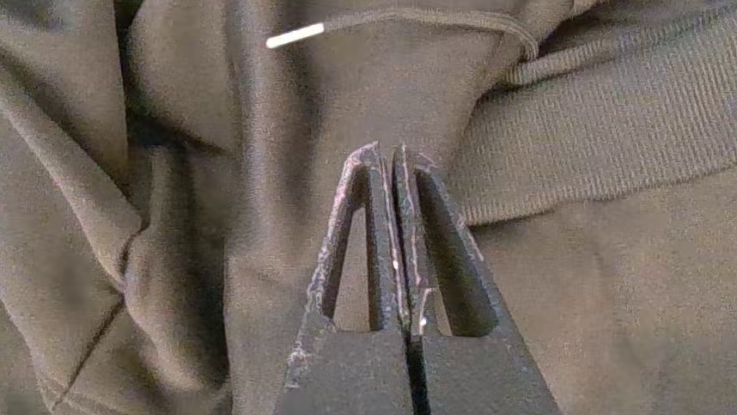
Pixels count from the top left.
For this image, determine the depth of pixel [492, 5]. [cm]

20.2

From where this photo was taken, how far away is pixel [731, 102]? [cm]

20.0

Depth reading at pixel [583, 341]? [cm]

23.6

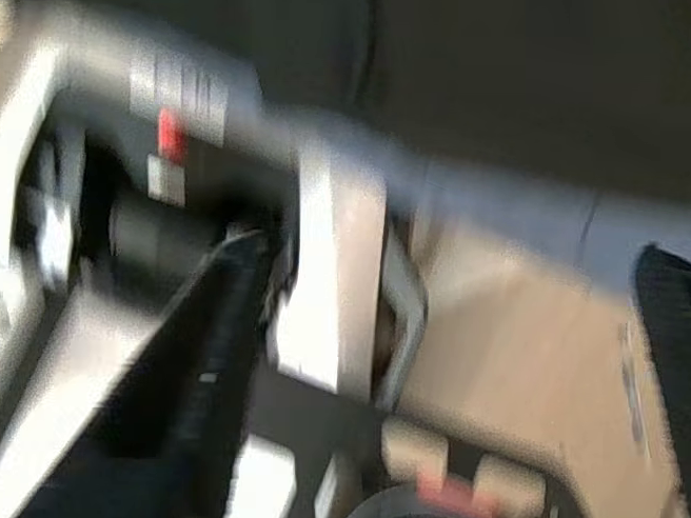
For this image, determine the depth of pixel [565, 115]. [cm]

23.2

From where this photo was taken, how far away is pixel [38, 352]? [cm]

34.0

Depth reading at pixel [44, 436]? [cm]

33.3

